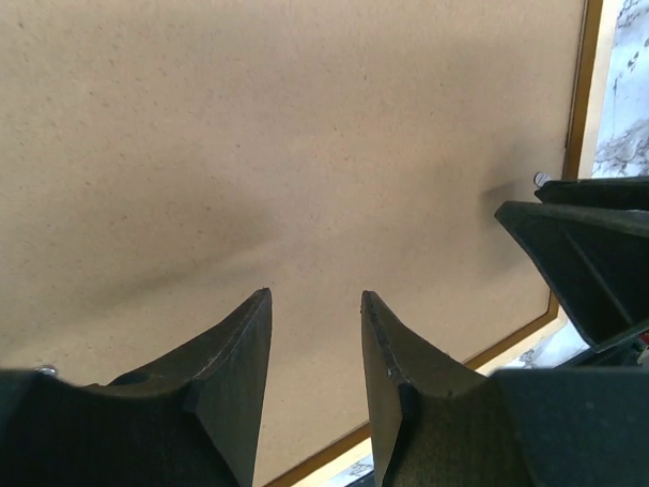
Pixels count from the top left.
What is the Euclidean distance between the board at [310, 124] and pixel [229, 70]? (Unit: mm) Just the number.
37
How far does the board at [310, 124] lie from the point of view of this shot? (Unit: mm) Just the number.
168
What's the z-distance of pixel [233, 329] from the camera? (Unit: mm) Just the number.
107
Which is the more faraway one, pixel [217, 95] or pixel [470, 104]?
pixel [470, 104]
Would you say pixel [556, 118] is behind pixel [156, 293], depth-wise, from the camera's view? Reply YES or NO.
YES
